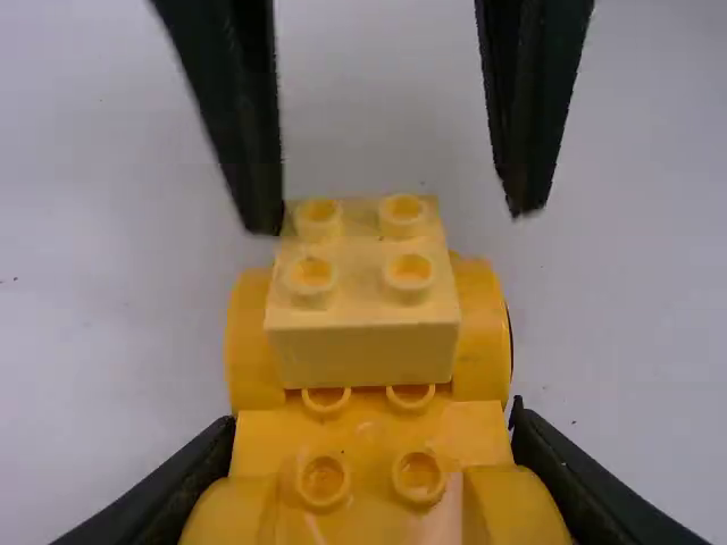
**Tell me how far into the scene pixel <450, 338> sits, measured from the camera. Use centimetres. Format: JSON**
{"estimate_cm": 7.4}

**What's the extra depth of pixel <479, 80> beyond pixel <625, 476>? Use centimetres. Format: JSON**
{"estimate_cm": 10.4}

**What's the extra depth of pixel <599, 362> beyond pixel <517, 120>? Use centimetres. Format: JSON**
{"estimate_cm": 3.6}

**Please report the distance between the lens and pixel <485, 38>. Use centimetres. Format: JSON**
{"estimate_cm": 9.6}

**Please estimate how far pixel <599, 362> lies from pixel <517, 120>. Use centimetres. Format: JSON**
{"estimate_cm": 6.9}

